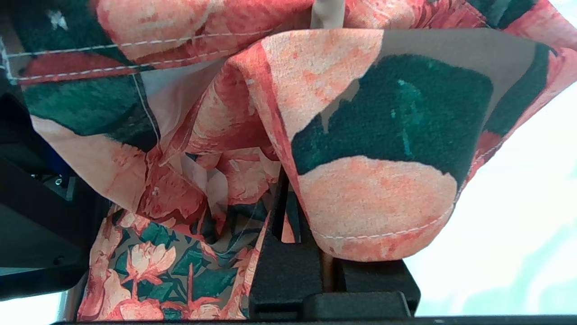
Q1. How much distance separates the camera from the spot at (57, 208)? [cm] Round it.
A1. Approximately 34cm.

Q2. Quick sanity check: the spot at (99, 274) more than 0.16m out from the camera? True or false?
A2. True.

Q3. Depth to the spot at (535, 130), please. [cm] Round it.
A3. Approximately 35cm.

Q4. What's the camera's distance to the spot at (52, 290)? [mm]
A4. Approximately 353mm.

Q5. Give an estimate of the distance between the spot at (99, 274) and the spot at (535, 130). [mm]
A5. Approximately 575mm.

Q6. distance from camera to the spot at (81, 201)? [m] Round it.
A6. Approximately 0.40m.

